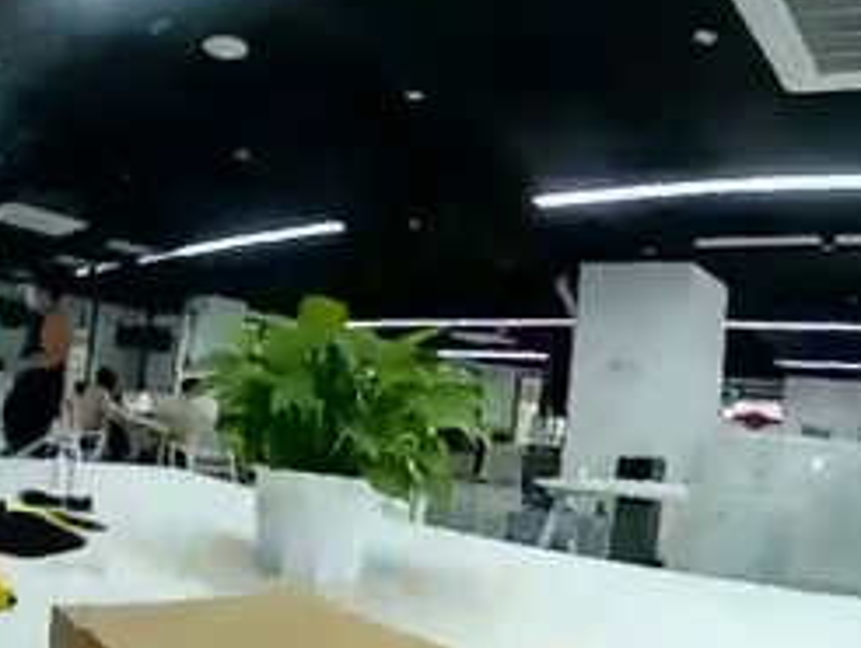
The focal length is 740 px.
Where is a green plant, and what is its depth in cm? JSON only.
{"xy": [323, 397], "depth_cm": 82.3}
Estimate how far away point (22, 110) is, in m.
3.706
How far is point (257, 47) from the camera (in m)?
3.113
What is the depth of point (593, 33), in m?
2.776
